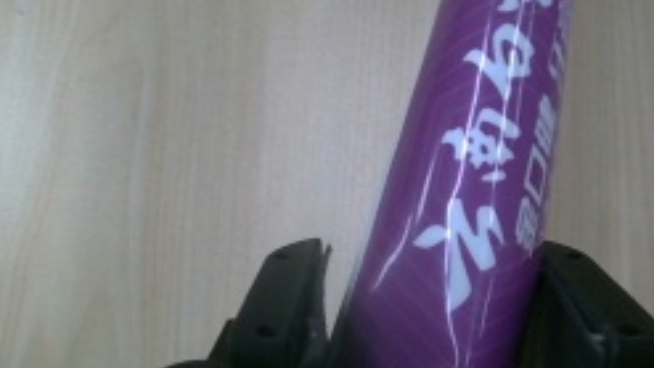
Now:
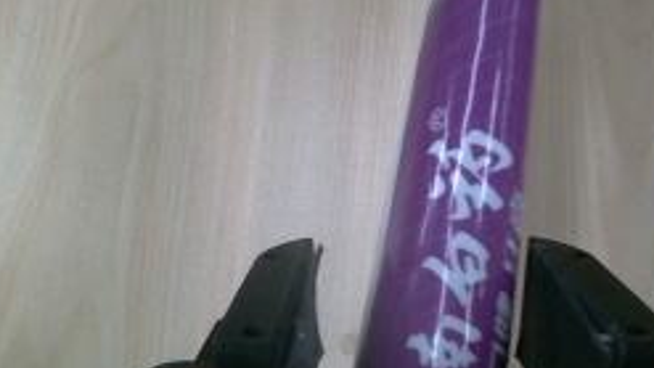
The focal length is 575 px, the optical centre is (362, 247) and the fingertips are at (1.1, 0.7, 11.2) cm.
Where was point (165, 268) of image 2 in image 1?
[178, 258]
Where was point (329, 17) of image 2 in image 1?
out of view
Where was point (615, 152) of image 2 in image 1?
out of view
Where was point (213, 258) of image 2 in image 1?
[227, 244]
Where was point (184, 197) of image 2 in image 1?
[193, 180]
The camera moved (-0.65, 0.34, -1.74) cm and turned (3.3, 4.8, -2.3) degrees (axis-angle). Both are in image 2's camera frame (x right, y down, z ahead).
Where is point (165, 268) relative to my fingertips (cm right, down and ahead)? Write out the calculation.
Match in image 1: (178, 258)
Lens distortion: small
Corrected for the turn = (178, 258) rotated by (-3.3, -4.8, 2.3) degrees = (122, 283)
Parallax in x = 122 - 165 = -43 px
Pixels from centre = 122 - 362 = -240 px
Depth = (focal length * move right - pixels from centre * move ahead) / parallax = (575 * (-0.65) - (-240) * (-1.74)) / (-43) = (-373.75 - 417.6) / (-43) = -791.35 / (-43) = 18.4 cm
Right of the camera = (x - centre x) * depth / focal length = (165 - 362) * 18.4 / 575 = -6.3 cm
Down from the camera = (y - centre y) * depth / focal length = (268 - 247) * 18.4 / 575 = 0.7 cm
From the fingertips = (right, down, depth) - fingertips = (-6.3, 0.7, 18.4) - (1.1, 0.7, 11.2) = (-7.4, 0.0, 7.2) cm
Between the fingers? no
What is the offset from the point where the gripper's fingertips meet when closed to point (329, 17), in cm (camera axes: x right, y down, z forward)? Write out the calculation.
Match in image 1: out of view, so can't triangulate
Estimated depth ≈ 18.9 cm
Right of the camera = (x - centre x) * depth / focal length = (329 - 362) * 18.9 / 575 = -1.1 cm
Down from the camera = (y - centre y) * depth / focal length = (17 - 247) * 18.9 / 575 = -7.6 cm
From the fingertips = (right, down, depth) - fingertips = (-1.1, -7.6, 18.9) - (1.1, 0.7, 11.2) = (-2.2, -8.3, 7.7) cm
Between the fingers? no
